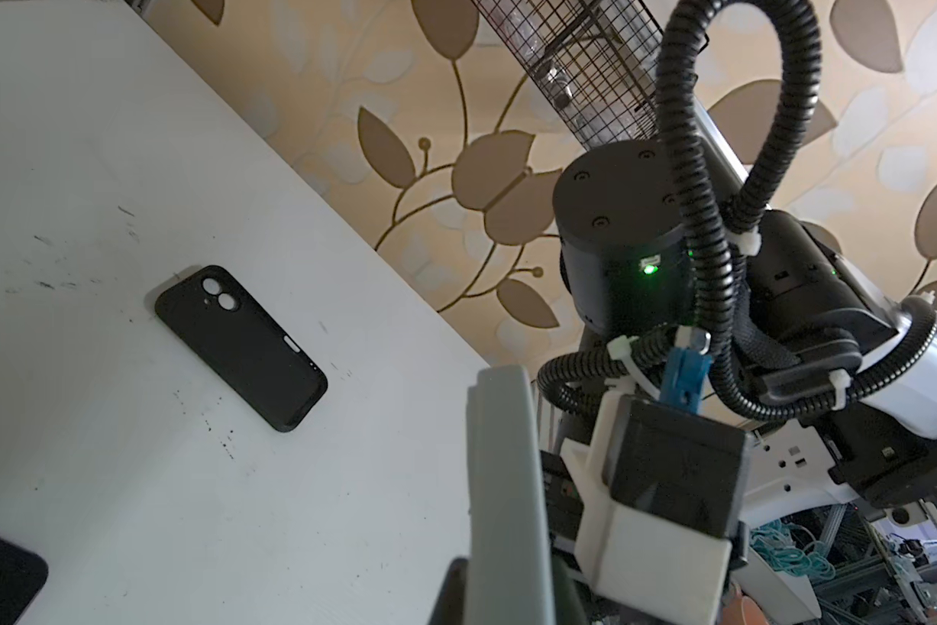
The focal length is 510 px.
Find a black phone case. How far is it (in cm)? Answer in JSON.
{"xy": [237, 339], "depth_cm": 45.1}
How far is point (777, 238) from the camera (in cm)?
26.0
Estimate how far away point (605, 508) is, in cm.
12.5
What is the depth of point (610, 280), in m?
0.195
